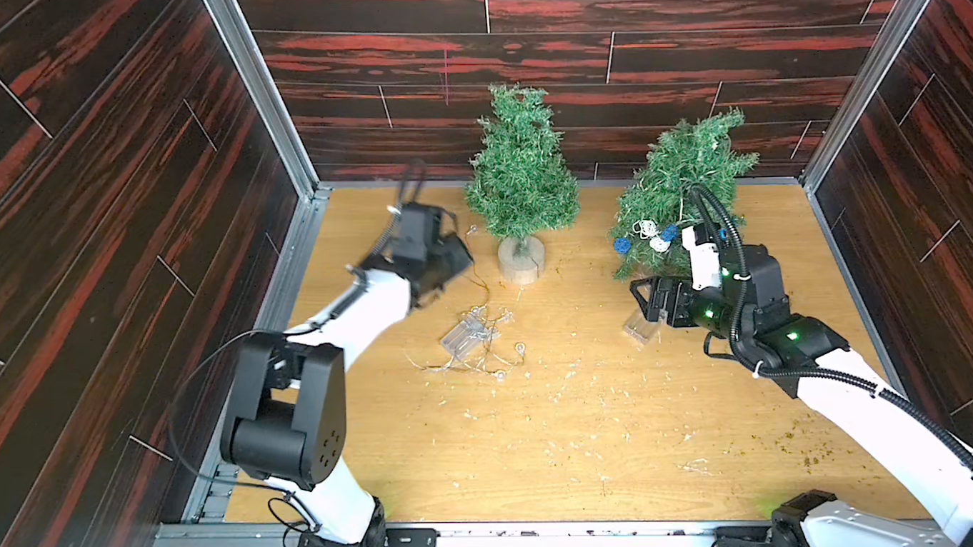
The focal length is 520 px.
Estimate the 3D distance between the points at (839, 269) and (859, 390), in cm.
70.2
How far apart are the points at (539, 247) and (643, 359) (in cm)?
29.2
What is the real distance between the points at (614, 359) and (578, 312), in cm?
11.3
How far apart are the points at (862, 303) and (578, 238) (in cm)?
59.5
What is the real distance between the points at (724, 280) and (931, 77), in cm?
60.0
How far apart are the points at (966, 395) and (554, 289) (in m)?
0.69
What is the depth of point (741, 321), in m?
0.61
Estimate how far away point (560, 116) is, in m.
1.09
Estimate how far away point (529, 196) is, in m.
0.83
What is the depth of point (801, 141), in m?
1.17
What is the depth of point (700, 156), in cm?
80.3
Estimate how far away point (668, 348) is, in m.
0.96
